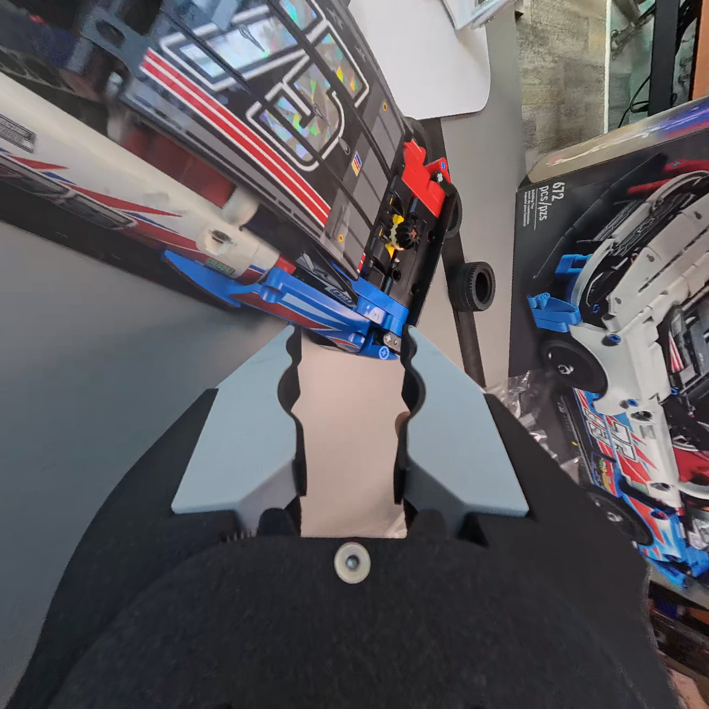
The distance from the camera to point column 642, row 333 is 254 millimeters.
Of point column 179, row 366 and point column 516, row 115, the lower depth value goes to point column 179, row 366.
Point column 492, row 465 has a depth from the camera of 70 millimeters.
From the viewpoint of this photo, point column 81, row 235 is 111 millimeters away.
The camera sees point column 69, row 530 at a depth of 120 millimeters.
